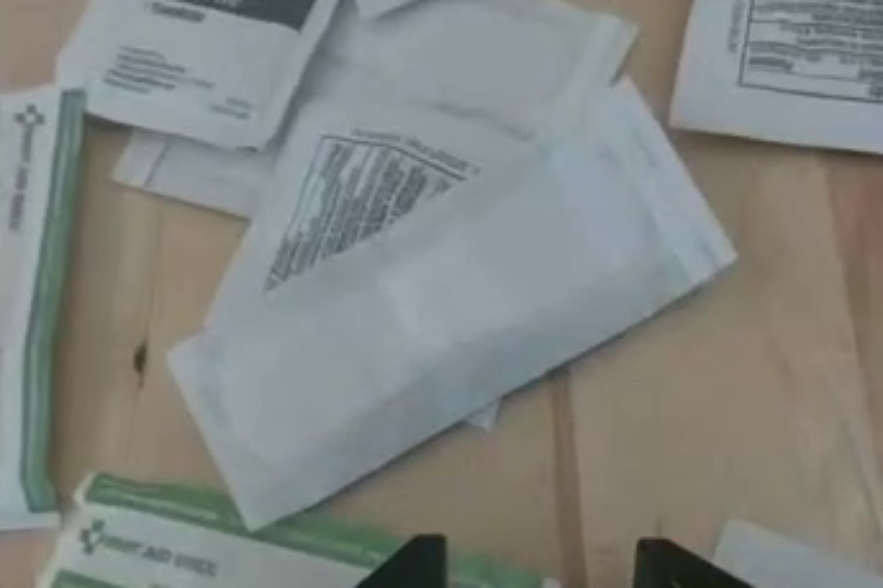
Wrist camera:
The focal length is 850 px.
In a horizontally flipped copy of this photo, which side would the plain white packet at [573, 242] be on compared with the narrow white-and-green strip packet at [162, 553], right or left?
(1) left
(2) right
1

If I add a logo on one half, which half makes it overlap the narrow white-and-green strip packet at [162, 553], right or left?
(1) left
(2) right
1

Does a band rising from the image's bottom edge touch the plain white packet at [573, 242] before it touches the narrow white-and-green strip packet at [162, 553]?
(1) no
(2) yes
1

